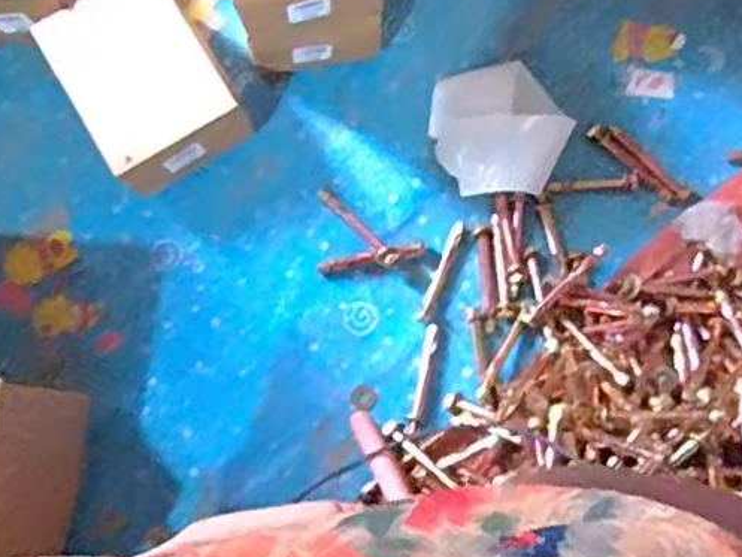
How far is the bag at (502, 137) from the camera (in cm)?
88.2
